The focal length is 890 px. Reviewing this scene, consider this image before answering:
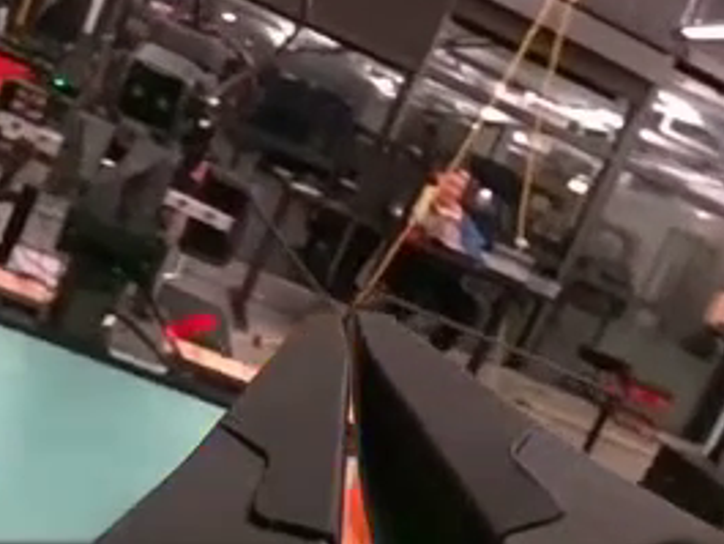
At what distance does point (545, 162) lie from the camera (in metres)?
4.13

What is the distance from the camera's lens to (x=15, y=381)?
0.61 m

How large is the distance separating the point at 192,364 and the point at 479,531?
0.70 meters

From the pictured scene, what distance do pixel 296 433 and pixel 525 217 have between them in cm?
414.0

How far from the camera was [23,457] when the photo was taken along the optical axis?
52.4 centimetres

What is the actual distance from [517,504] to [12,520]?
0.46m

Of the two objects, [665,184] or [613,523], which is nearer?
[613,523]

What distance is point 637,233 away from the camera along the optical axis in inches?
168.75

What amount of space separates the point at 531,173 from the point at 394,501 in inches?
162.51

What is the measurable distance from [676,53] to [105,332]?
4016mm

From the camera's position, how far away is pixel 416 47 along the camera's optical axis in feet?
12.82

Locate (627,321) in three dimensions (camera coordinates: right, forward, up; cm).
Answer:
(122.5, 433.5, -22.2)

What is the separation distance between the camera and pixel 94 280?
714 mm

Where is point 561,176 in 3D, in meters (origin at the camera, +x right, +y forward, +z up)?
(0.896, 4.157, 0.441)

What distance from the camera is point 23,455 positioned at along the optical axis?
1.718 ft

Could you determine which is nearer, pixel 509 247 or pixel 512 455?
pixel 512 455

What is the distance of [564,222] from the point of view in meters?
4.19

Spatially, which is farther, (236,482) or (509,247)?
(509,247)

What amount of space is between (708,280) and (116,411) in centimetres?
417.4

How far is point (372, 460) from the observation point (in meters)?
0.09

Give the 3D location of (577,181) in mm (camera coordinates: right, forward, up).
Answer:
(974, 4177, 418)
